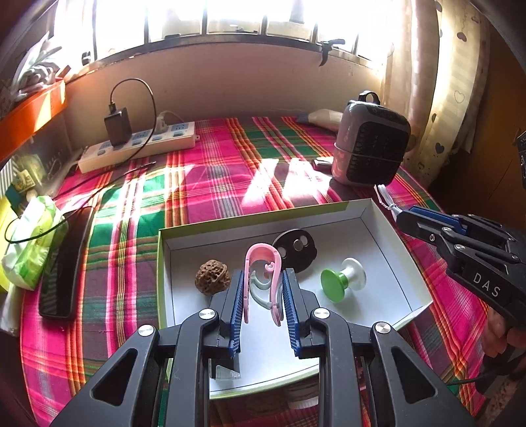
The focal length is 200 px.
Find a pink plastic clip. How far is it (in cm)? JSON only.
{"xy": [265, 256], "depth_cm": 11.9}
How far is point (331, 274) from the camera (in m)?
0.16
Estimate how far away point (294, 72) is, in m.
0.41
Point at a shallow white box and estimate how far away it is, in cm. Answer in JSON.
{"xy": [378, 230], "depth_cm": 21.7}
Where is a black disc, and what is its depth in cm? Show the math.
Pixel: (296, 251)
Endpoints: (287, 230), (304, 270)
Apparent span = sqrt((304 - 287)^2 + (270 - 230)^2) = 43 px
Real span ≈ 4.2 cm
Depth = focal length * real span / apparent span = 200 * 4.2 / 43 = 19.5 cm
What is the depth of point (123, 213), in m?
0.22
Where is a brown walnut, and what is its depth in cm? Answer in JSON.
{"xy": [211, 278], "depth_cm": 15.5}
